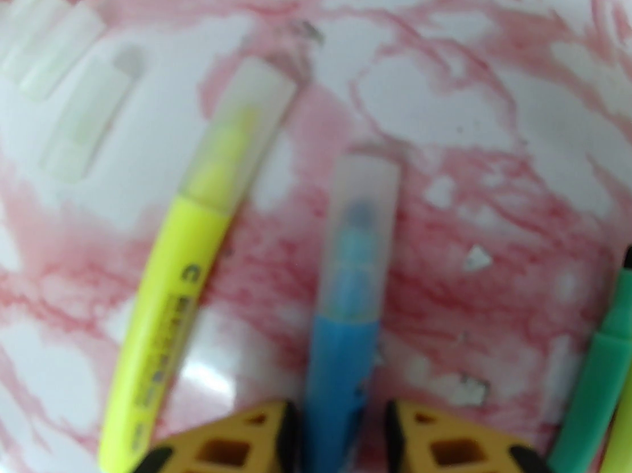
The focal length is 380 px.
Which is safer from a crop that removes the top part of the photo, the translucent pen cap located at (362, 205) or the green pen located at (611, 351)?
The green pen

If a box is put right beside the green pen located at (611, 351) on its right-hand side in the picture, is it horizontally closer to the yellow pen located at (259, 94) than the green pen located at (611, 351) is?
No

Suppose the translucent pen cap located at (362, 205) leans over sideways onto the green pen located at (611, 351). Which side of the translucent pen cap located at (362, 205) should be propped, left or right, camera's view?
Right

